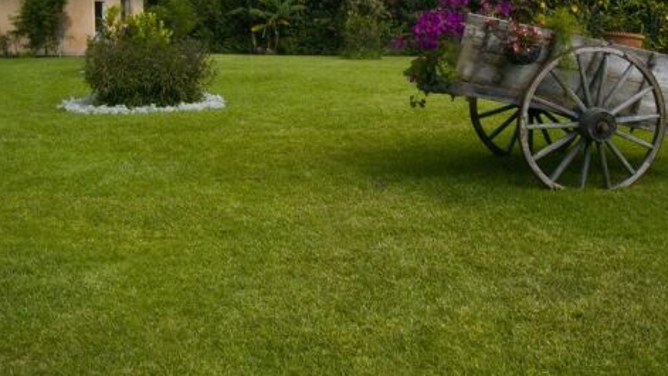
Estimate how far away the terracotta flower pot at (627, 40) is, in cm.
565.6
